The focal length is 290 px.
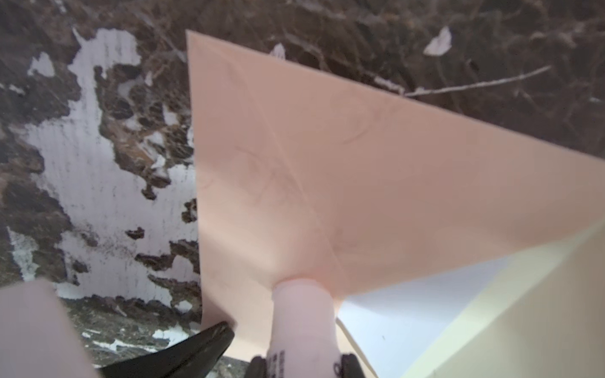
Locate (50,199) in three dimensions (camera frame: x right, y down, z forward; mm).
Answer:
(-115, 4, 129)

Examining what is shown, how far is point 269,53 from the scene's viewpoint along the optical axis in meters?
0.10

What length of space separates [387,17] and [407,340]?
13.6 centimetres

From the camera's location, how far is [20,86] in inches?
4.23

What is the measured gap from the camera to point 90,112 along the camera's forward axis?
0.360 feet

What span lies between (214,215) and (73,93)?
0.223 feet

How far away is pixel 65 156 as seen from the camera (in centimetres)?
11.9

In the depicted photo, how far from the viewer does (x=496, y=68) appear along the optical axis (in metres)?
0.09

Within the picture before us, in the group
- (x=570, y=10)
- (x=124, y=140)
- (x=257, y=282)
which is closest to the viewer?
(x=570, y=10)

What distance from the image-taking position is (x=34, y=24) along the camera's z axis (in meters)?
0.10

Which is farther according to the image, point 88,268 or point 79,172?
point 88,268

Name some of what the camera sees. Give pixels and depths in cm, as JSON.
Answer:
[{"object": "pale pink glue stick", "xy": [303, 321], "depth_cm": 9.4}, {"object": "letter", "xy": [403, 306], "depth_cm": 13.5}]

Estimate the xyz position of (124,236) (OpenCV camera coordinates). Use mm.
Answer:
(-84, 21, 135)

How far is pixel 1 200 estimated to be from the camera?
132 millimetres

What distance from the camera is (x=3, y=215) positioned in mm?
136

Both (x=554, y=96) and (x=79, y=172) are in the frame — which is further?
(x=79, y=172)

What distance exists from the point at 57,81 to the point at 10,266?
4.24 inches

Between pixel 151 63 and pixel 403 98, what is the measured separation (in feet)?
0.29
